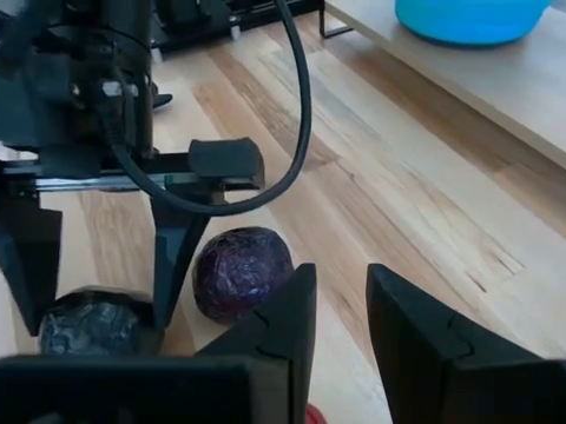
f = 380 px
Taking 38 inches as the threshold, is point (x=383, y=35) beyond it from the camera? no
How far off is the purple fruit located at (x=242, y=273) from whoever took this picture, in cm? approx. 20.9 centimetres
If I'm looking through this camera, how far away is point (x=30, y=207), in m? approx. 0.217 metres
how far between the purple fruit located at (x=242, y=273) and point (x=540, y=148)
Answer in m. approx. 0.238 metres
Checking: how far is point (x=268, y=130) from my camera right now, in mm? approx. 375 millimetres
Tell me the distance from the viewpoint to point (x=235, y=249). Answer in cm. approx. 21.9 centimetres
